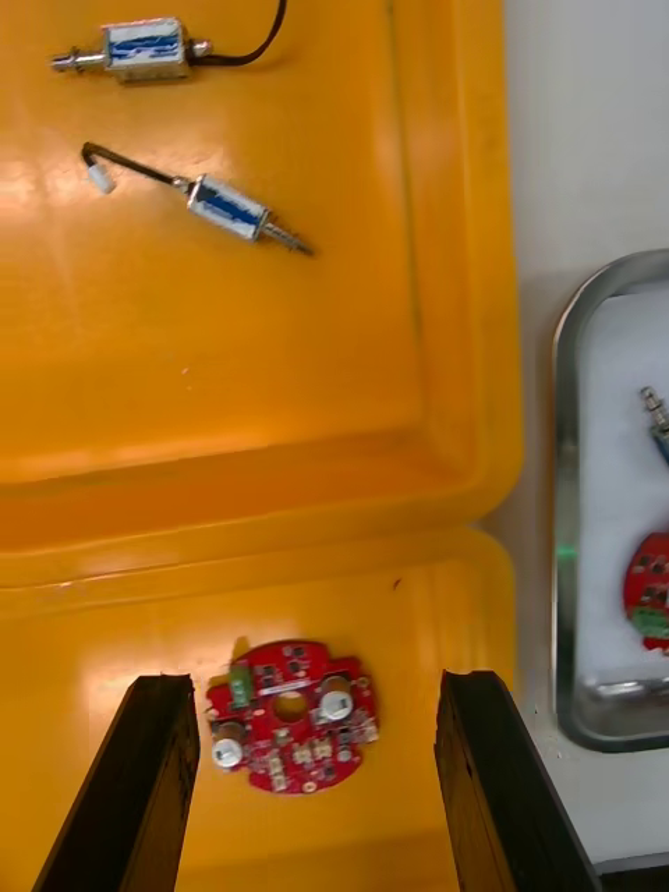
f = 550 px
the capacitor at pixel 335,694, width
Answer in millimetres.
16 millimetres
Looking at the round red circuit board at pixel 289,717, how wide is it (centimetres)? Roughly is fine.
9 centimetres
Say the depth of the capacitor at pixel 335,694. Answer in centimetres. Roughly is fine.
28 centimetres
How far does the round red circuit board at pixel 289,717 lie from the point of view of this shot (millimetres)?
301 millimetres
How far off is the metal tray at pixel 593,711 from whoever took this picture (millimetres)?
297 millimetres
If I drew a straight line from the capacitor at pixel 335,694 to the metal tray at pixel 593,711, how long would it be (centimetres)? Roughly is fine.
14 centimetres
